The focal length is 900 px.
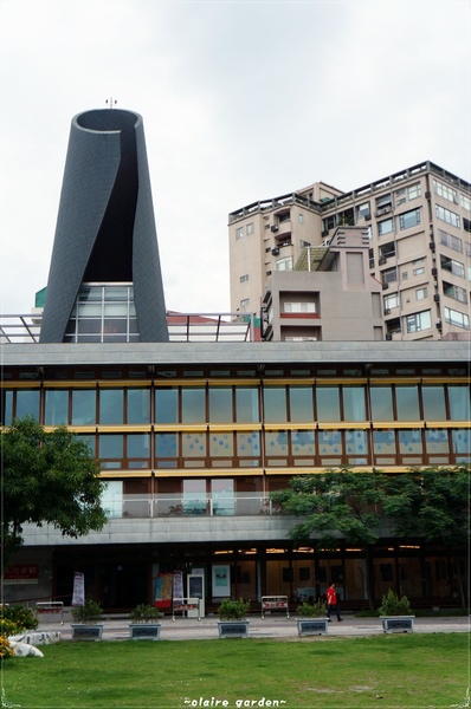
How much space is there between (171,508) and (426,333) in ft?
149

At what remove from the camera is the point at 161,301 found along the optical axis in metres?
50.2

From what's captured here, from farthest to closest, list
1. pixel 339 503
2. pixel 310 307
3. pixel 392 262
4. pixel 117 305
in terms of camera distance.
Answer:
pixel 392 262, pixel 310 307, pixel 117 305, pixel 339 503

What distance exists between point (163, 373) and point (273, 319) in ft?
99.1

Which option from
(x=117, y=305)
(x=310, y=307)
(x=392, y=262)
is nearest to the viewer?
(x=117, y=305)

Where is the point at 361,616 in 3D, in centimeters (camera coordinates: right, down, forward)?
(434, 903, 3116)

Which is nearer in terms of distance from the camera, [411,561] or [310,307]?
[411,561]

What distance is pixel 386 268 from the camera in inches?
3125

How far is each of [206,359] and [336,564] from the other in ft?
31.3

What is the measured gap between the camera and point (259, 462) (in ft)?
119

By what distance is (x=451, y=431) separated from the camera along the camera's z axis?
36906 mm

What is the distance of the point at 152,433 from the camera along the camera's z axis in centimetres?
3622

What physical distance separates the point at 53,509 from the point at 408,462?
1707 centimetres

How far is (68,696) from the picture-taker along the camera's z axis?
14.0 m

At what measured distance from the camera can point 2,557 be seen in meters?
23.7

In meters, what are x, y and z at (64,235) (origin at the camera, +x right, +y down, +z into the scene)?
(-9.49, -6.60, 50.19)

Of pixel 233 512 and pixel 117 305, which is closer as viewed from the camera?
pixel 233 512

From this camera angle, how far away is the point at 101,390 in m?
36.7

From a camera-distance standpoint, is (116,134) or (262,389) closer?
(262,389)

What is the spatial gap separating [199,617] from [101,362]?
35.2 ft

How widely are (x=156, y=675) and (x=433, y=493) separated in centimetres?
1696

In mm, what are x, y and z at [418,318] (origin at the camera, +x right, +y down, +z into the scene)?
(15331, -3027, 75812)

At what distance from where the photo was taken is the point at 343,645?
20875mm
